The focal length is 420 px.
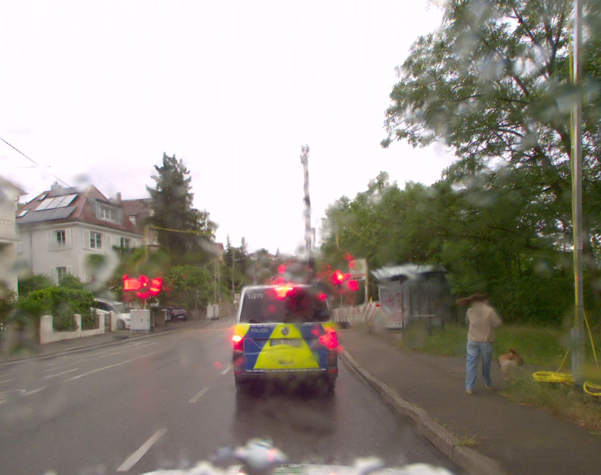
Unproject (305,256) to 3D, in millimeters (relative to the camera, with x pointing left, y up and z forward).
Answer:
(-530, -2762, 58562)

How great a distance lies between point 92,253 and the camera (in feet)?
115

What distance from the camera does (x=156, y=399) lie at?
6661mm

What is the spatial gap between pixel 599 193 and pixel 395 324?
9.79 m

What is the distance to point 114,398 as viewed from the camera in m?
6.76

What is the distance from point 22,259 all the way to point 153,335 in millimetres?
21090

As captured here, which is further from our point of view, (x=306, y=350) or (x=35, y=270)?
(x=35, y=270)

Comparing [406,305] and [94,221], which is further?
[94,221]

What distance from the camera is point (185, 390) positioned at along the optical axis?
740 centimetres

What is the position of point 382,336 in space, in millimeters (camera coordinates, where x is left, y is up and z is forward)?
(-3309, -4021, 17031)

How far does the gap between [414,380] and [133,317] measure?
60.0ft

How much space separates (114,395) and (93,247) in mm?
35004

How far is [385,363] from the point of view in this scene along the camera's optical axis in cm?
1005

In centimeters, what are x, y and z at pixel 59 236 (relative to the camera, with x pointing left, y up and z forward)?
(2265, 10, 3817)

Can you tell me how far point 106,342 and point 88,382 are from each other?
32.3 feet

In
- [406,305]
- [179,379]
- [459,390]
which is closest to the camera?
[459,390]

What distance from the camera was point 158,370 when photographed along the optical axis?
32.0ft

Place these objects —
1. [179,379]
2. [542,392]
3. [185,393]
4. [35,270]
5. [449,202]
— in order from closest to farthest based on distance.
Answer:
[542,392] → [185,393] → [179,379] → [449,202] → [35,270]

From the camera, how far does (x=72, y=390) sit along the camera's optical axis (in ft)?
23.8

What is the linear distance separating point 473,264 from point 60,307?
19.0 meters

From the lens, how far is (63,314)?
18.3 metres

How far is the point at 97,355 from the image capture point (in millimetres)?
12612

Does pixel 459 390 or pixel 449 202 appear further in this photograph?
pixel 449 202
